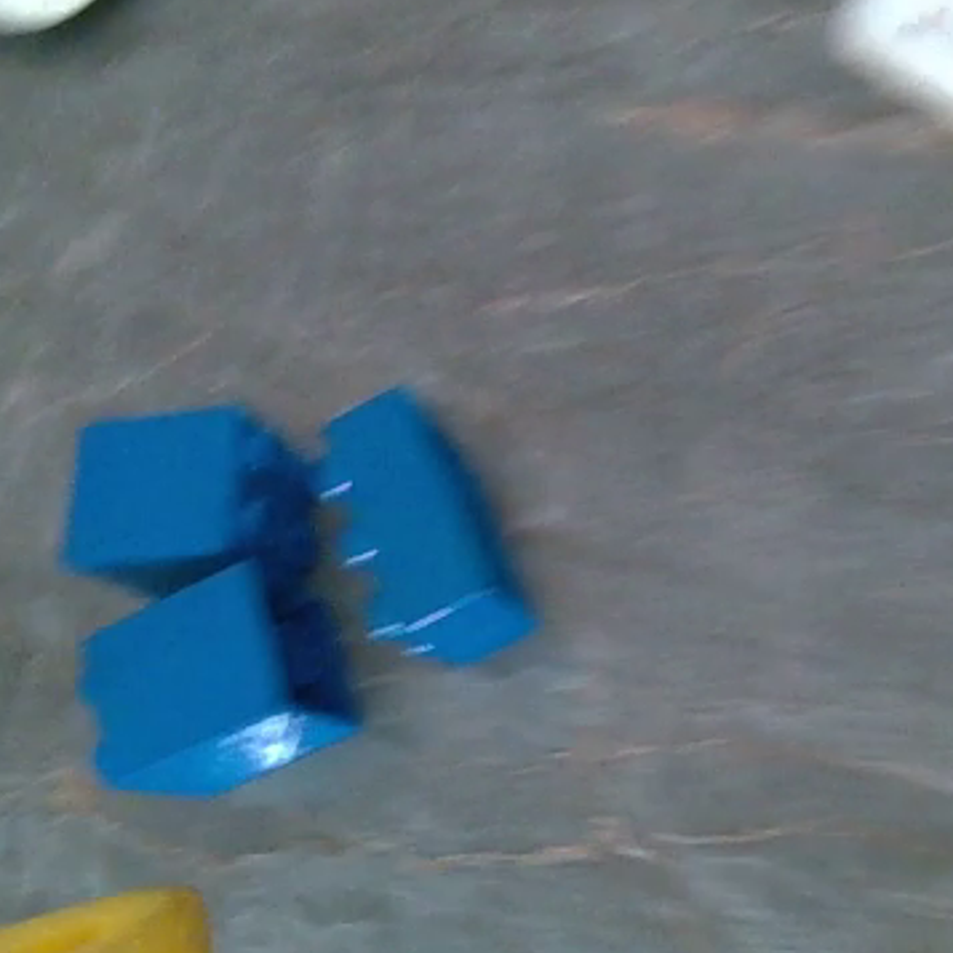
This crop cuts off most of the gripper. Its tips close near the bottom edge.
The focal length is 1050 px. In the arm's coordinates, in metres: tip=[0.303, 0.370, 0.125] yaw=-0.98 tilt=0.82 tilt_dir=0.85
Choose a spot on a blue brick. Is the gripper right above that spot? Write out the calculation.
Blue brick: pixel (180, 495)
Spot straight below the gripper: (753, 922)
Error right in the image ≈ -0.107 m
Error up in the image ≈ 0.081 m
Image right, in the arm's axes = (cos(yaw), sin(yaw)) = (cos(-0.98), sin(-0.98)) = (0.557, -0.830)
Image up, in the arm's axes = (-sin(yaw), cos(yaw)) = (0.830, 0.557)
Move = error right × image right + error up × image up = -0.107 × (0.557, -0.830) + 0.081 × (0.830, 0.557) = (0.008, 0.134) m
Target = tip + move = (0.303, 0.370) + (0.008, 0.134) = (0.311, 0.504) m
Length of the move = √(0.008² + 0.134²) = 0.134 m
Lined up (within 0.02 m)? 0.134 ≥ 0.02, so no
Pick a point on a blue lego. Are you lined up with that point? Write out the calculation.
Blue lego: pixel (417, 529)
Spot straight below the gripper: (753, 922)
Error right in the image ≈ -0.055 m
Error up in the image ≈ 0.069 m
Image right, in the arm's axes = (cos(yaw), sin(yaw)) = (cos(-0.98), sin(-0.98)) = (0.557, -0.830)
Image up, in the arm's axes = (-sin(yaw), cos(yaw)) = (0.830, 0.557)
Move = error right × image right + error up × image up = -0.055 × (0.557, -0.830) + 0.069 × (0.830, 0.557) = (0.027, 0.084) m
Target = tip + move = (0.303, 0.370) + (0.027, 0.084) = (0.330, 0.454) m
Length of the move = √(0.027² + 0.084²) = 0.088 m
Lined up (within 0.02 m)? 0.088 ≥ 0.02, so no
